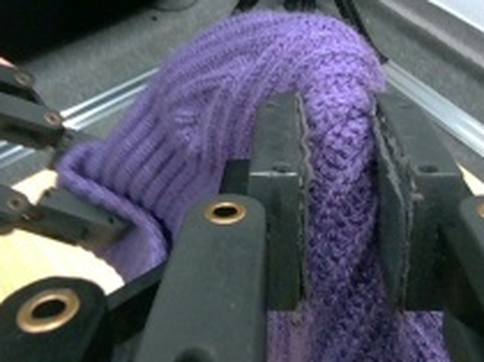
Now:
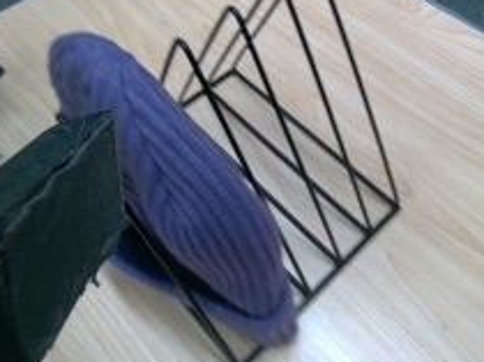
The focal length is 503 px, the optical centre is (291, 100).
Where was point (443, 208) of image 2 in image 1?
out of view
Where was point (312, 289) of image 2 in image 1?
out of view
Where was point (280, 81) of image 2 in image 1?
hidden
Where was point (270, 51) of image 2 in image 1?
hidden
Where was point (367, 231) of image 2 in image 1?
out of view
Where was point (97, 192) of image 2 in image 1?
on the gripper
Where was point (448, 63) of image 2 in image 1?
out of view
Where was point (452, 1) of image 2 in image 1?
out of view
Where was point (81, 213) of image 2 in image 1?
on the gripper
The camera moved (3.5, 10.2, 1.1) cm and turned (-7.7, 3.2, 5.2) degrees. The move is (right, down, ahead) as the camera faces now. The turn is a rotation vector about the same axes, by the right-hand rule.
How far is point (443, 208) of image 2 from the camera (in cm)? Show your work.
Same point in image 1: out of view, so can't triangulate
Depth by eye ~ 37.6 cm
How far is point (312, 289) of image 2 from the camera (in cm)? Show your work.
Same point in image 1: out of view, so can't triangulate
Depth by eye ~ 33.9 cm
